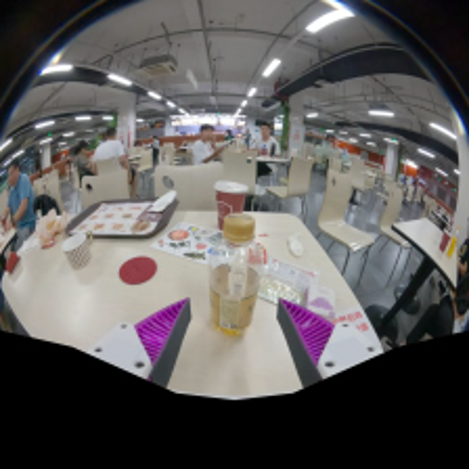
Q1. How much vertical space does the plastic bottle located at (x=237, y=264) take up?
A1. ~18.0 centimetres.

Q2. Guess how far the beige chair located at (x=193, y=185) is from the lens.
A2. ~85.4 centimetres.

